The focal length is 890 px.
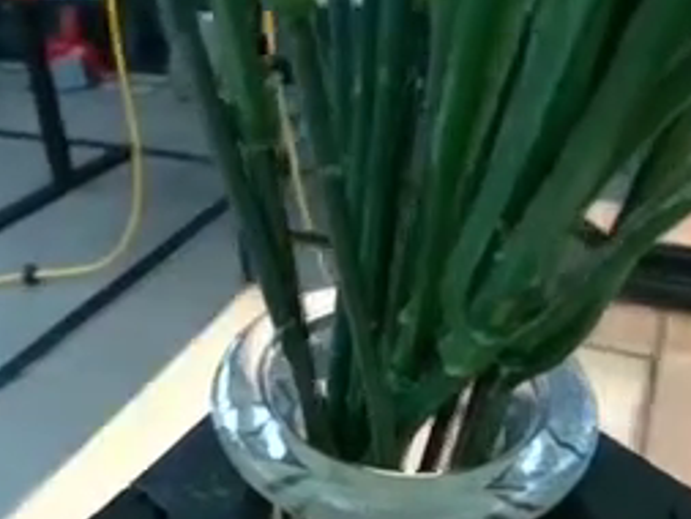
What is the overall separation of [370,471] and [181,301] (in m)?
2.417

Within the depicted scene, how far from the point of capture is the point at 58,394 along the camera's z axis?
6.802 ft

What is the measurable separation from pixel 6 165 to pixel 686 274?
314.0cm

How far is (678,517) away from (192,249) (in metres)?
2.715

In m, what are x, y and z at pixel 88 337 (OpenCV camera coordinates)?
(-0.681, 0.206, 2.297)

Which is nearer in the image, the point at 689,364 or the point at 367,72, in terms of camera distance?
the point at 367,72

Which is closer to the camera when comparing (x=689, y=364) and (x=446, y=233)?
(x=446, y=233)

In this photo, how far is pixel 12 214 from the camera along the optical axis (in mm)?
2952

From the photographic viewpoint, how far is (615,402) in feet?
1.962

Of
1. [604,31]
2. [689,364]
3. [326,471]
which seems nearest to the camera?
[604,31]

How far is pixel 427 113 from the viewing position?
0.065 metres

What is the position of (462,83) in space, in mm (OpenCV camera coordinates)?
(8, -12, 61)

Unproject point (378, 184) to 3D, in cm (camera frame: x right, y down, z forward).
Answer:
(0.2, -0.6, 6.9)

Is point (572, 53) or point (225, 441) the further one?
point (225, 441)

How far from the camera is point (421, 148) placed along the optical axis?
0.219ft

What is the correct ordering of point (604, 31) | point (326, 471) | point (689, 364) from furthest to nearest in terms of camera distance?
point (689, 364)
point (326, 471)
point (604, 31)

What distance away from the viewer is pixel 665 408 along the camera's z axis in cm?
59.3

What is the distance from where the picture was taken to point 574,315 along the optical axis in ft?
0.232

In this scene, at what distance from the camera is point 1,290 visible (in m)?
2.527

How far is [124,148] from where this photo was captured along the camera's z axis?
3.410 meters

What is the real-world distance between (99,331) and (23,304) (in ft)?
0.950

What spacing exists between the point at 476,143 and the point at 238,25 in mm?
19

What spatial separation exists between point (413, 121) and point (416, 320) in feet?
0.053
